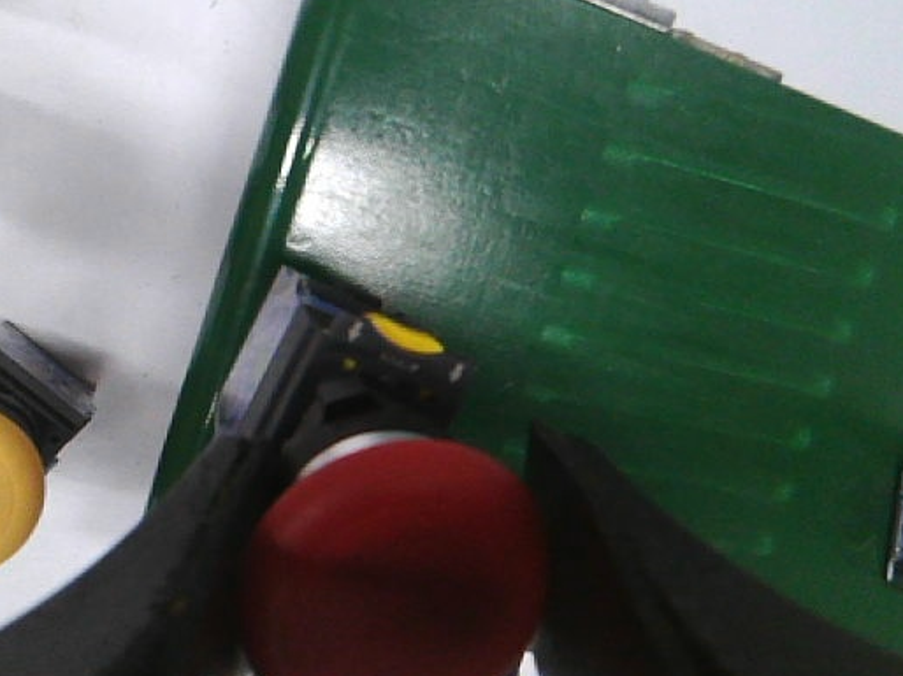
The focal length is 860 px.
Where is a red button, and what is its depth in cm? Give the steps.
Position in the image: (397, 568)
Edge pixels: (243, 583), (545, 583)
Apparent size = 545 − 243 = 302 px
Physical size ≈ 3.8 cm
Depth = focal length × physical size / apparent size = 860 × 3.8 / 302 = 10.8 cm
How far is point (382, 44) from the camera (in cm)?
18.4
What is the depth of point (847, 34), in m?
0.28
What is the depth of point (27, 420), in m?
0.20
